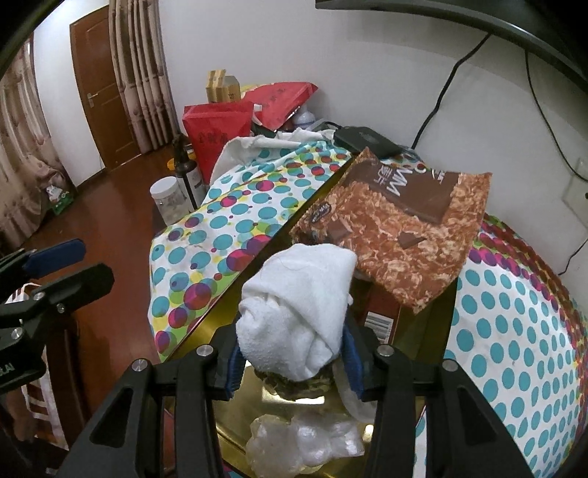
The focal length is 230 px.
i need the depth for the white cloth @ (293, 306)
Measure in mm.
87
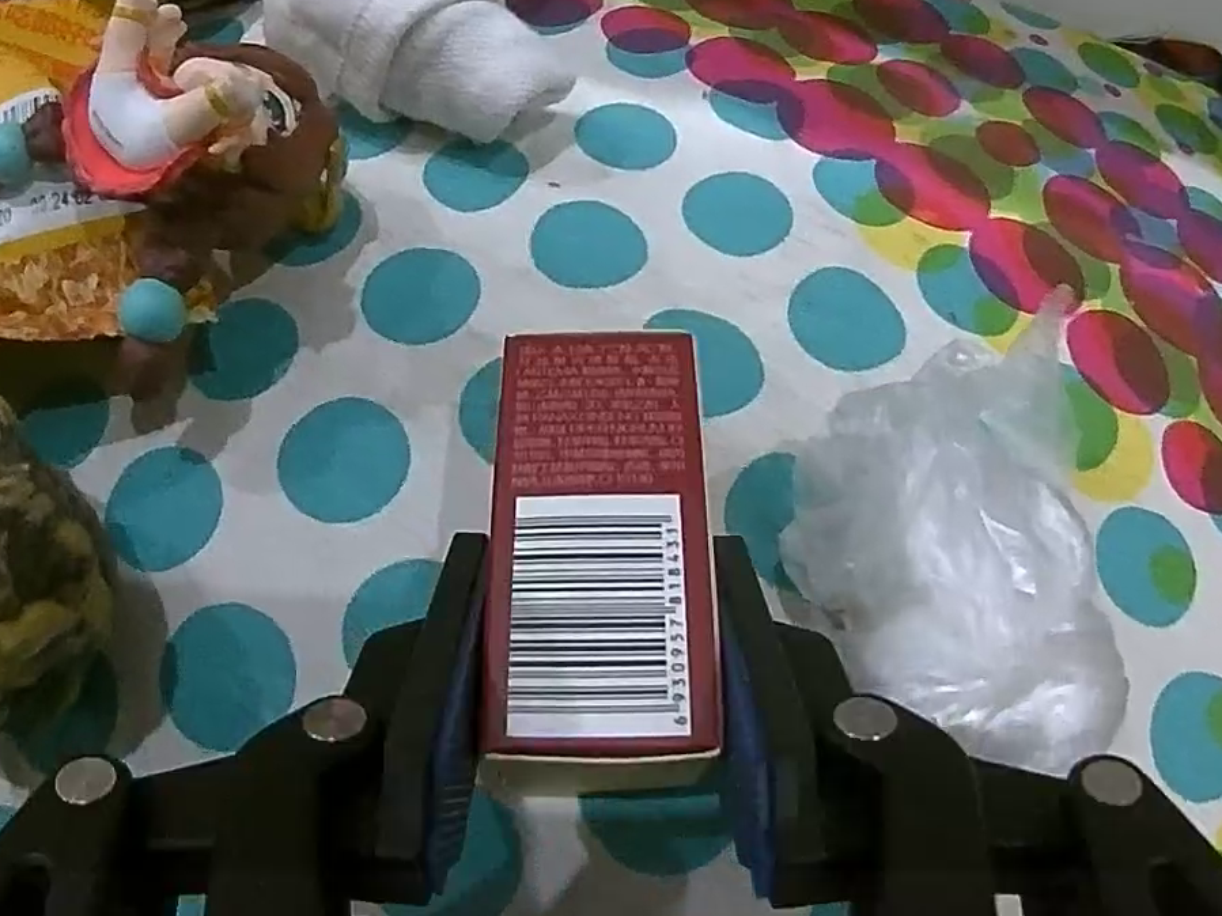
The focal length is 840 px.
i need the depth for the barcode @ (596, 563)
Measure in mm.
102
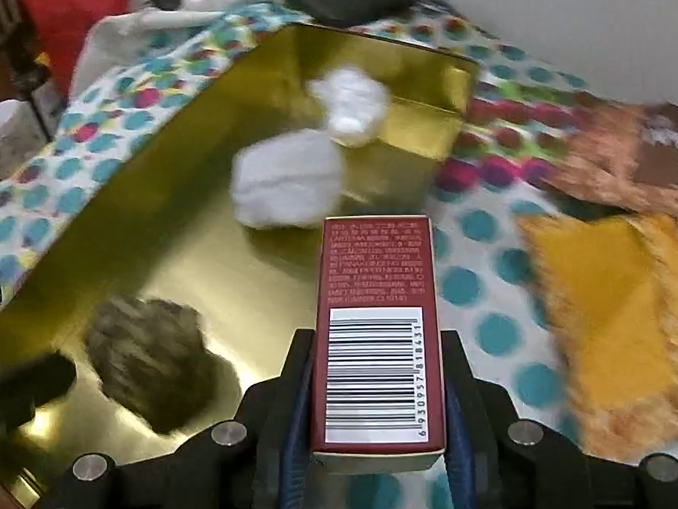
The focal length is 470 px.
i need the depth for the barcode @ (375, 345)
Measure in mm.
102
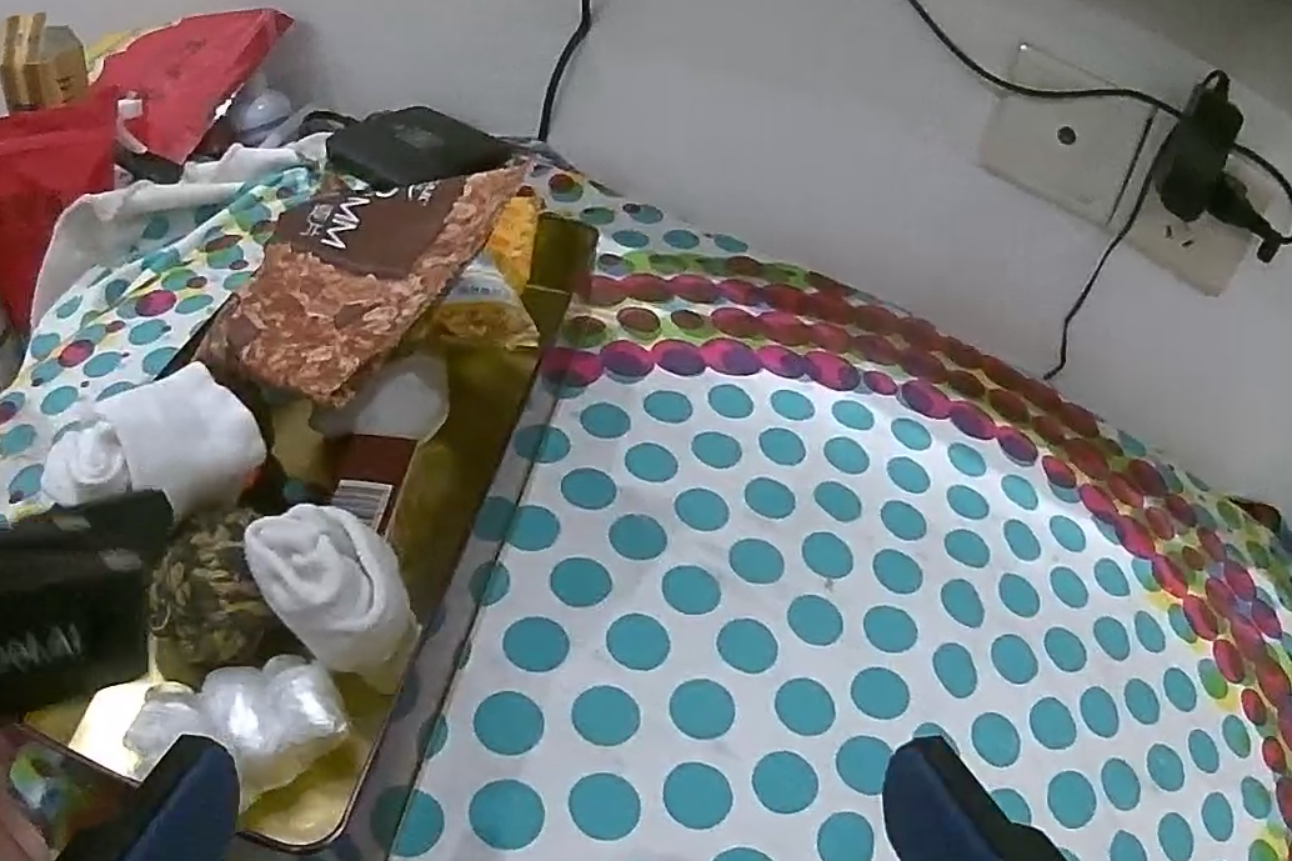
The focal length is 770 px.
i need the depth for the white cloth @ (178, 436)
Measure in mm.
231
